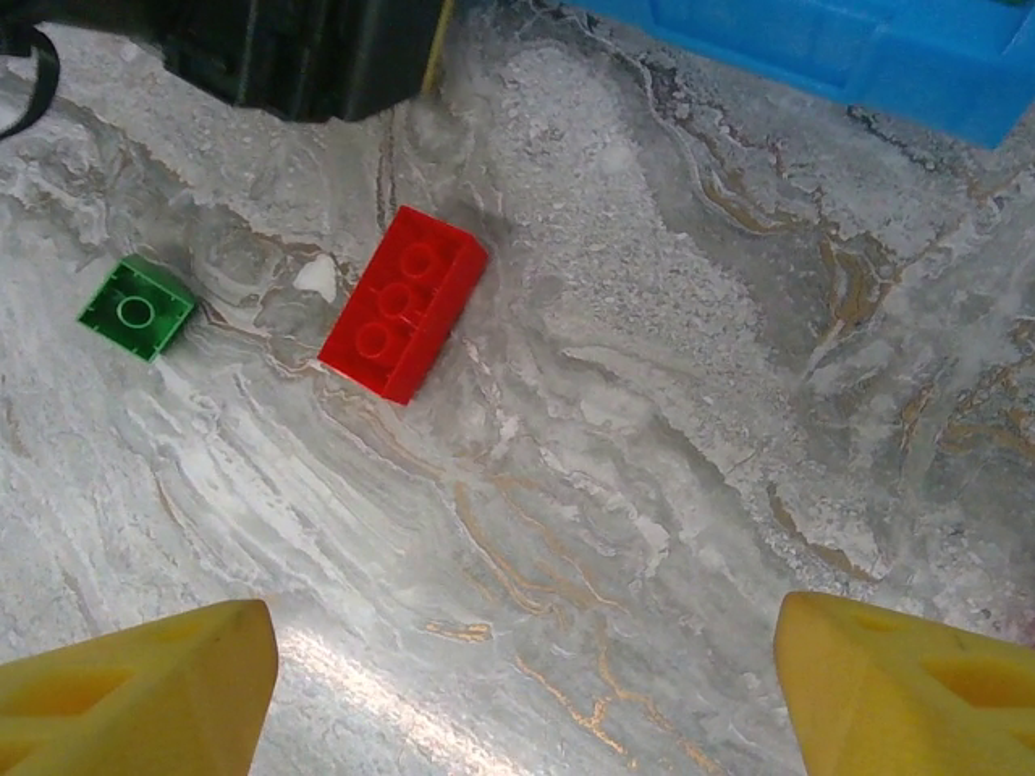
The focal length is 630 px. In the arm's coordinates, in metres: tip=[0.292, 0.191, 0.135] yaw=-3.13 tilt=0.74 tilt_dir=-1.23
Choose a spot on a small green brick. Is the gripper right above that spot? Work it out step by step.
Small green brick: at (138, 307)
Spot straight below the gripper: (629, 583)
Error right in the image ≈ -0.193 m
Error up in the image ≈ 0.110 m
Image right, in the arm's axes = (cos(yaw), sin(yaw)) = (cos(-3.13), sin(-3.13)) = (-1.000, -0.012)
Image up, in the arm's axes = (-sin(yaw), cos(yaw)) = (0.012, -1.000)
Move = error right · image right + error up · image up = -0.193 · (-1.000, -0.012) + 0.110 · (0.012, -1.000) = (0.194, -0.108) m
New position = tip + move = (0.292, 0.191) + (0.194, -0.108) = (0.486, 0.083) m
Distance to move = √(0.194² + (-0.108)²) = 0.222 m
Lined up (within 0.02 m)? 0.222 ≥ 0.02, so no
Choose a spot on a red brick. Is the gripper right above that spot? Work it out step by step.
Red brick: at (403, 304)
Spot straight below the gripper: (629, 583)
Error right in the image ≈ -0.071 m
Error up in the image ≈ 0.096 m
Image right, in the arm's axes = (cos(yaw), sin(yaw)) = (cos(-3.13), sin(-3.13)) = (-1.000, -0.012)
Image up, in the arm's axes = (-sin(yaw), cos(yaw)) = (0.012, -1.000)
Move = error right · image right + error up · image up = -0.071 · (-1.000, -0.012) + 0.096 · (0.012, -1.000) = (0.072, -0.095) m
New position = tip + move = (0.292, 0.191) + (0.072, -0.095) = (0.364, 0.096) m
Distance to move = √(0.072² + (-0.095)²) = 0.119 m
Lined up (within 0.02 m)? 0.119 ≥ 0.02, so no
